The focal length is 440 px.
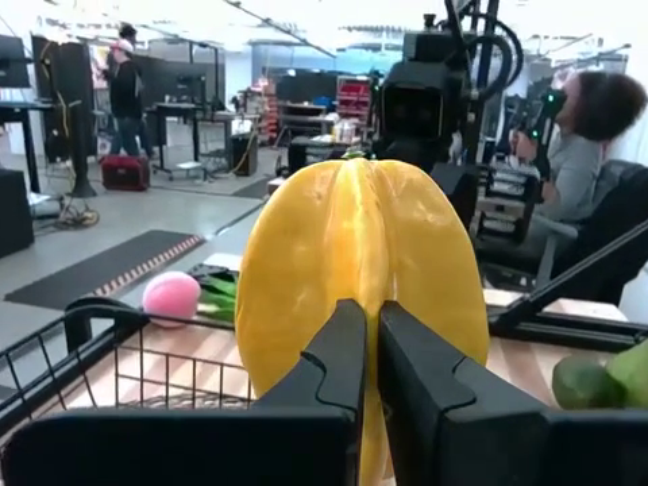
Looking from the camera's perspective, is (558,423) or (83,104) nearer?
(558,423)

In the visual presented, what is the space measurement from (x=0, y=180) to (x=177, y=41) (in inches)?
119.78

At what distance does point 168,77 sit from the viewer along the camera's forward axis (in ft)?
17.450

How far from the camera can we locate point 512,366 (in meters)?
0.561

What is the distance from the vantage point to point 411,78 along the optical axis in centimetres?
28.6

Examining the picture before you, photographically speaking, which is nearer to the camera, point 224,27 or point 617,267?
point 617,267

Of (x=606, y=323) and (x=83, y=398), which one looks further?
(x=606, y=323)

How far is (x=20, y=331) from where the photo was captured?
2.149m

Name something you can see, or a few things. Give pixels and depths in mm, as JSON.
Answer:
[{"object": "starfruit", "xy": [367, 276], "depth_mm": 105}]

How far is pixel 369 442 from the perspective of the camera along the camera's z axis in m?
0.098

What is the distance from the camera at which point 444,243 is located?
0.122 m

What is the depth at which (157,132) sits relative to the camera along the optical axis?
5.488 m

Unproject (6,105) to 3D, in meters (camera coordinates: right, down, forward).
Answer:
(-2.511, -1.083, 3.512)

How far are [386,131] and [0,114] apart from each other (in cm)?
422.5

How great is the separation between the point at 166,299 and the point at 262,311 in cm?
51.6

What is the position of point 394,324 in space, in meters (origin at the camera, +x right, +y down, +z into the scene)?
(0.014, 0.017, 0.088)

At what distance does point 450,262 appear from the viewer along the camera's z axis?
121 mm

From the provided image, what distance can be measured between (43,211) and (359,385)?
4.373 meters
